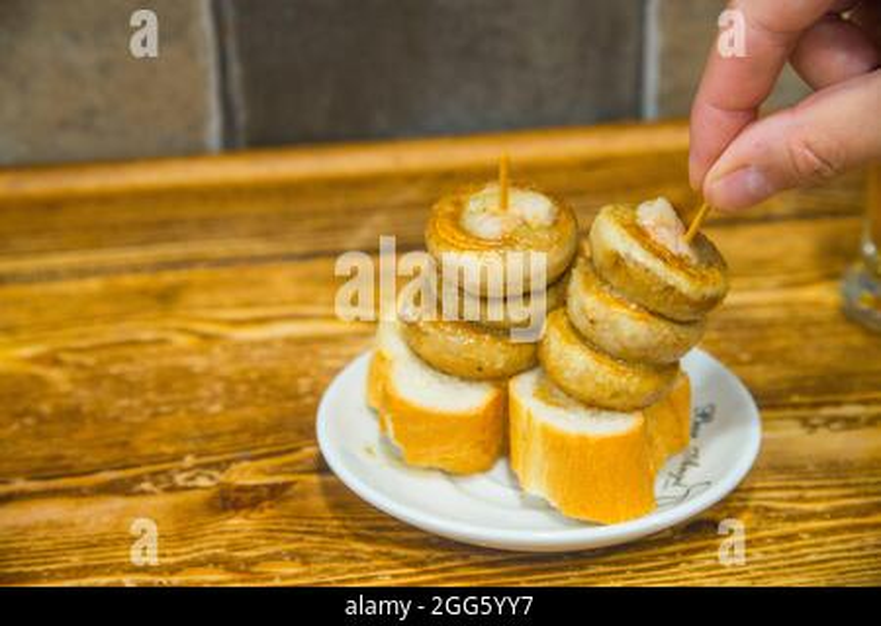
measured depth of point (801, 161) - 52.2cm
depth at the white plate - 55.9cm
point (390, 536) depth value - 54.4cm
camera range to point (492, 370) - 56.0cm
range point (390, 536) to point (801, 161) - 18.2cm
